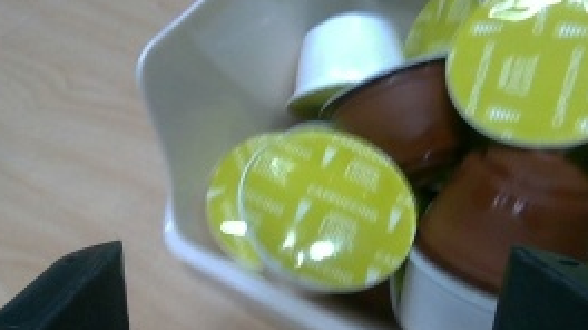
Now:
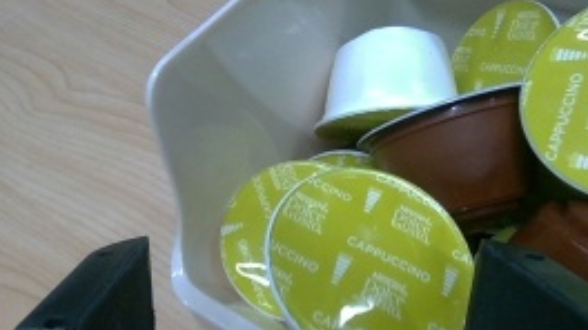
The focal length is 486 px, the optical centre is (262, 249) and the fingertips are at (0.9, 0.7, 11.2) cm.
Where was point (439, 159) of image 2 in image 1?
[385, 120]
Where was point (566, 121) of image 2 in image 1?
[481, 82]
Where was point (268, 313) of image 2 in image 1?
[248, 264]
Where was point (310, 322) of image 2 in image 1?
[275, 254]
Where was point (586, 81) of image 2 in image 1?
[497, 49]
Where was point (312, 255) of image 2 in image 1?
[277, 201]
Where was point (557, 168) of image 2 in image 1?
[474, 121]
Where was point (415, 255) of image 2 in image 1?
[364, 198]
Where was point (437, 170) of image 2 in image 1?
[384, 130]
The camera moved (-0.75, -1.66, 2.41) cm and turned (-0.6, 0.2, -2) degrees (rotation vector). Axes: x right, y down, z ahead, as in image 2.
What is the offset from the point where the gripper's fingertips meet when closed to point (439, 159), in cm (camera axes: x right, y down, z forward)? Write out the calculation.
Match in image 1: (385, 120)
Lens distortion: small
Corrected for the turn = (385, 120) rotated by (0.6, -0.2, 2) degrees = (388, 119)
Parallax in x = 388 - 439 = -51 px
Pixels from centre = 388 - 262 = 126 px
Depth = (focal length * move right - pixels from centre * move ahead) / parallax = (486 * (-0.75) - 126 * 2.41) / (-51) = (-364.5 - 303.66) / (-51) = -668.16 / (-51) = 13.1 cm
Right of the camera = (x - centre x) * depth / focal length = (439 - 262) * 13.1 / 486 = 4.8 cm
Down from the camera = (y - centre y) * depth / focal length = (159 - 249) * 13.1 / 486 = -2.4 cm
Offset = (right, down, depth) - fingertips = (4.8, -2.4, 13.1) - (0.9, 0.7, 11.2) = (3.9, -3.1, 1.9) cm
Between the fingers? no
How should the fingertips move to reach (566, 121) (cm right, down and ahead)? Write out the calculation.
Match in image 1: (481, 82)
Lens distortion: small
Corrected for the turn = (481, 82) rotated by (0.6, -0.2, 2) degrees = (486, 84)
Parallax in x = 486 - 566 = -80 px
Pixels from centre = 486 - 262 = 224 px
Depth = (focal length * move right - pixels from centre * move ahead) / parallax = (486 * (-0.75) - 224 * 2.41) / (-80) = (-364.5 - 539.84) / (-80) = -904.34 / (-80) = 11.3 cm
Right of the camera = (x - centre x) * depth / focal length = (566 - 262) * 11.3 / 486 = 7.1 cm
Down from the camera = (y - centre y) * depth / focal length = (121 - 249) * 11.3 / 486 = -3.0 cm
Offset = (right, down, depth) - fingertips = (7.1, -3.0, 11.3) - (0.9, 0.7, 11.2) = (6.2, -3.7, 0.1) cm
Between the fingers? no
